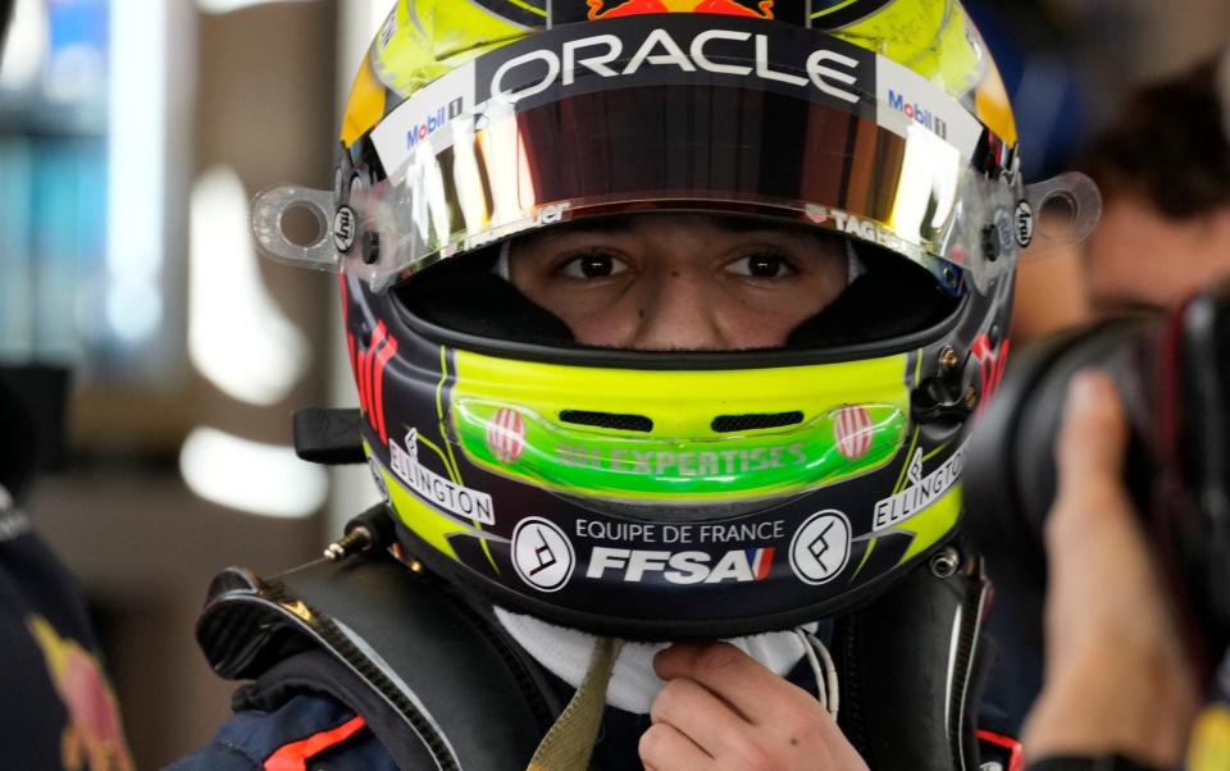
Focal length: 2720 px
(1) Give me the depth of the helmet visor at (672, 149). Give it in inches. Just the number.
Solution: 38.0
